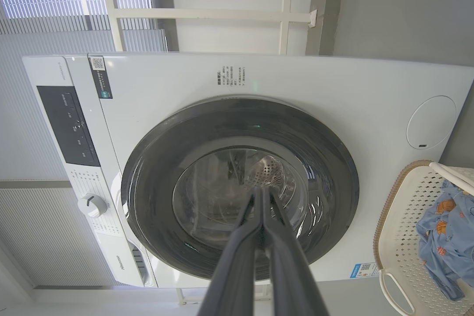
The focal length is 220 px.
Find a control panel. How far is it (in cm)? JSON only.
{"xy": [69, 127], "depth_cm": 37.7}
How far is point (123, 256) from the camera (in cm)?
53.4
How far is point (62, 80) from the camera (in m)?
0.340
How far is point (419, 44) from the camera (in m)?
0.512
